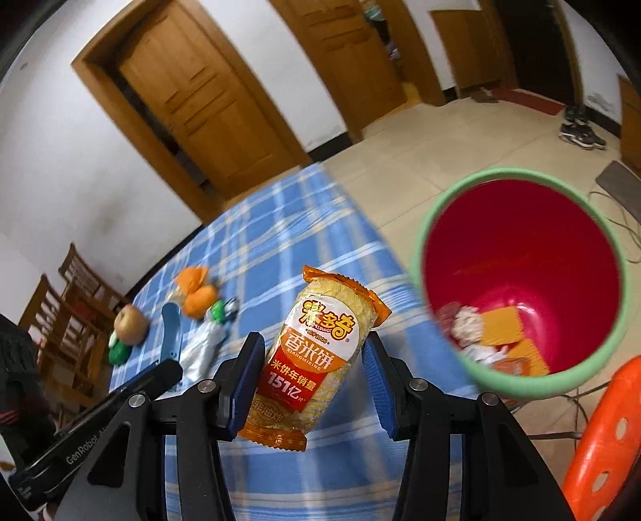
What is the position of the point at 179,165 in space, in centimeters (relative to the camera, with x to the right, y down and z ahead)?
(-108.9, -87.2, 163.4)

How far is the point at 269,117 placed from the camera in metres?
1.49

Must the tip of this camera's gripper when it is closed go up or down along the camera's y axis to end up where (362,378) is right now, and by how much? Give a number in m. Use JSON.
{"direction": "down", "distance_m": 0.036}

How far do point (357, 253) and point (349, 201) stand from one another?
0.09 meters

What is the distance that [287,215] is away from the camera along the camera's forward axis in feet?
1.09

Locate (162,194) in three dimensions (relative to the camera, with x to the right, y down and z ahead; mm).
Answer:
(-1152, -601, 1551)

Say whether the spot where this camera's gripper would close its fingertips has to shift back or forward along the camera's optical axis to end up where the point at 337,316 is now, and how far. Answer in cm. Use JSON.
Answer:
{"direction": "back", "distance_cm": 2.0}

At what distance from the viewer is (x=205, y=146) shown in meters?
1.75

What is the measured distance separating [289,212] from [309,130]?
1.55 m

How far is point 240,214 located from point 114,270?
2.24 m

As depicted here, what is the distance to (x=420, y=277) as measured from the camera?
0.22 meters

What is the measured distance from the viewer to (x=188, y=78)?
1.26 m

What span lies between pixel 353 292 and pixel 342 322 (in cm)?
1.7

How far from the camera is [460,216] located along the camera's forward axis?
0.821 feet

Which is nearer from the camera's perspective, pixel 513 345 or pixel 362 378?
pixel 362 378

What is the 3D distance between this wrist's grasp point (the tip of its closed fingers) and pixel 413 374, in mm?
70

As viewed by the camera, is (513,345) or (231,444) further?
(513,345)

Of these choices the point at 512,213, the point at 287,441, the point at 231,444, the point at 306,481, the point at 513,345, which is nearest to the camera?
the point at 287,441

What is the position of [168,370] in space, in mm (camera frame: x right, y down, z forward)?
(-101, 67, 140)

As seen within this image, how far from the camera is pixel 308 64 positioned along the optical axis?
121.9 cm

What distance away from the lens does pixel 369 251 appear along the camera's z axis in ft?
0.74

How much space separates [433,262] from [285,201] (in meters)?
0.23

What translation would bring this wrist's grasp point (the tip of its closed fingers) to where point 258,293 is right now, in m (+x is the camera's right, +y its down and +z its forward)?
(-0.064, -0.015, 0.139)

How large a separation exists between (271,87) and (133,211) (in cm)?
139.8

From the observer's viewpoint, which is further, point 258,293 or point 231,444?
point 258,293

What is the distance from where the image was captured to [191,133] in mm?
1649

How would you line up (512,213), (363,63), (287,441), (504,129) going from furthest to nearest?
(363,63) → (504,129) → (512,213) → (287,441)
